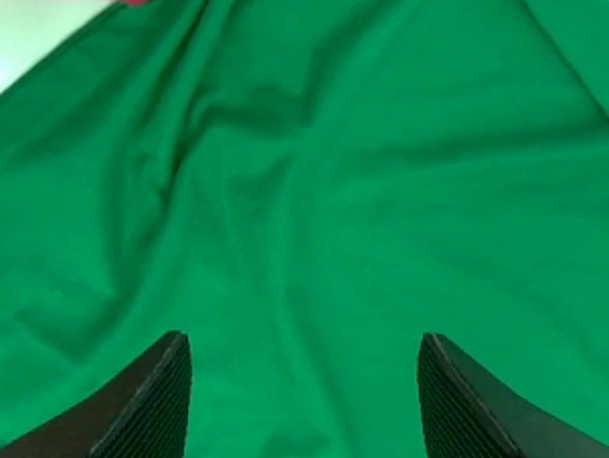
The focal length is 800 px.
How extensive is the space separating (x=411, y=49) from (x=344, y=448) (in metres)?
0.194

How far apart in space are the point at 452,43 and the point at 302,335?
0.497 ft

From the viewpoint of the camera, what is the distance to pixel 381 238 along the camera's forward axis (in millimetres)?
376

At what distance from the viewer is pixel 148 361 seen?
5.15 inches

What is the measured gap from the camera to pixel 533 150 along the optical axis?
37.7 cm

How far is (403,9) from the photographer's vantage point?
1.165ft

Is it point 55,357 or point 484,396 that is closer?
point 484,396

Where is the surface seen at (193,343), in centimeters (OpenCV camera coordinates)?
(-5.2, 5.4, 37.1)

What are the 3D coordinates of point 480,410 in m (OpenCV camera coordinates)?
(0.023, 0.024, 0.103)

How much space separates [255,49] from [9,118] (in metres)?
0.109

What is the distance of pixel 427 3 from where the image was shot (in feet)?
1.172

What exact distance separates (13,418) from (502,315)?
23.8cm

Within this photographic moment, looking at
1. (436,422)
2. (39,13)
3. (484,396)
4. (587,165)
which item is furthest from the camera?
(587,165)

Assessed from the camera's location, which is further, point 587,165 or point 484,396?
point 587,165

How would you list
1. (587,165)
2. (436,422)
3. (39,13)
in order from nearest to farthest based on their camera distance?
(436,422), (39,13), (587,165)

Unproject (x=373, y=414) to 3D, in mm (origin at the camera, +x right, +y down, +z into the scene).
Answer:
(34, 92, 390)

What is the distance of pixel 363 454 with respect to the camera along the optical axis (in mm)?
393

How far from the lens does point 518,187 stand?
38.1 cm

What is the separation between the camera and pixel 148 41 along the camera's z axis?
34.1cm

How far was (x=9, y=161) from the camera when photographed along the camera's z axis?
0.341 meters

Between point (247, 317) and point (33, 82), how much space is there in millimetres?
140

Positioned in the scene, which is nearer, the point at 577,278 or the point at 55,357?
the point at 55,357

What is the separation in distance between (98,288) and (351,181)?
12.5 cm
